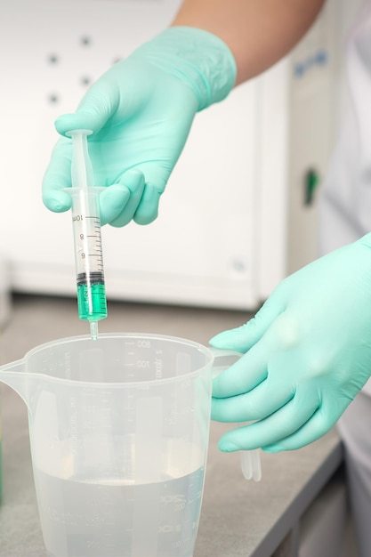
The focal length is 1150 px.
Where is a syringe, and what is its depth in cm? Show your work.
Pixel: (87, 235)
Edge pixels: (78, 130), (94, 338)
Span in the image = √((94 − 78)² + (338 − 130)²) = 209 px
True span ≈ 11.7 cm
Distance from the camera = focal length × true span ÷ span in the image = 1150 × 11.7 ÷ 209 = 64.4 cm
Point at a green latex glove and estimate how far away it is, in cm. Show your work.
Pixel: (141, 121)
Edge pixels: (64, 210), (210, 34)
Span in the image = √((210 − 64)² + (210 − 34)²) = 229 px
True span ≈ 15.2 cm
Distance from the camera = focal length × true span ÷ span in the image = 1150 × 15.2 ÷ 229 = 76.3 cm
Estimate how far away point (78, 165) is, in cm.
64.1
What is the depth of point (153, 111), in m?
0.77
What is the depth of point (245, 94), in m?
1.01
